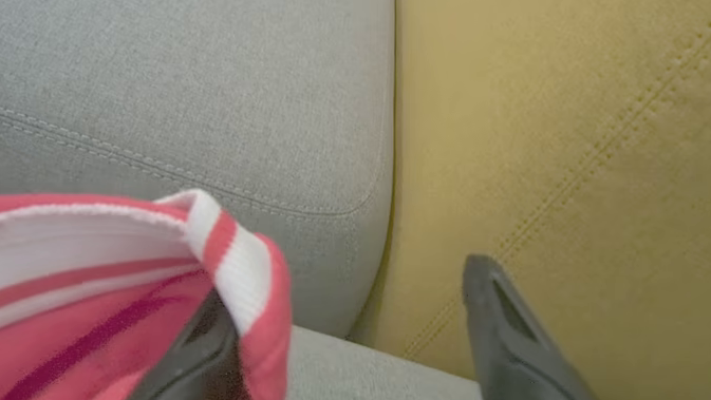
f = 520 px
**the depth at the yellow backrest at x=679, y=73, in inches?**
10.0 inches

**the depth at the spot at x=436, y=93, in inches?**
19.9 inches

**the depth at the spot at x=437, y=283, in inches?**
15.6 inches

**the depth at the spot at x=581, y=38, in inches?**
12.0 inches

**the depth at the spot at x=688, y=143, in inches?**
10.3 inches

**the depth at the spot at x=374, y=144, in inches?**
18.1 inches

